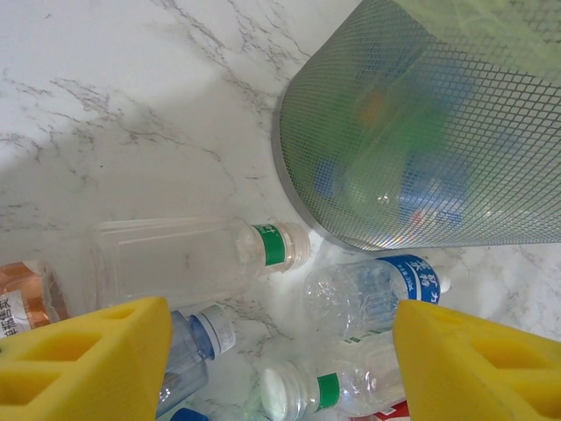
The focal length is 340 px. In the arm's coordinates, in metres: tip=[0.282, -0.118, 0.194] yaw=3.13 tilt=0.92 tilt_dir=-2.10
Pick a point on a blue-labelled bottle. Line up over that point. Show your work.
Blue-labelled bottle: pixel (376, 290)
Going straight down, the gripper lands at: (145, 300)
Offset right in the picture ≈ 0.192 m
Offset up in the picture ≈ 0.011 m
Picture right, in the arm's axes = (cos(yaw), sin(yaw)) = (cos(3.13), sin(3.13)) = (-1.000, 0.012)
Picture up, in the arm's axes = (-sin(yaw), cos(yaw)) = (-0.012, -1.000)
Move = offset right × picture right + offset up × picture up = 0.192 × (-1.000, 0.012) + 0.011 × (-0.012, -1.000) = (-0.192, -0.009) m
Goal = tip + move = (0.282, -0.118) + (-0.192, -0.009) = (0.090, -0.127) m
Length of the move = √((-0.192)² + (-0.009)²) = 0.192 m
Lined up before moving (within 0.02 m)? 0.192 ≥ 0.02, so no
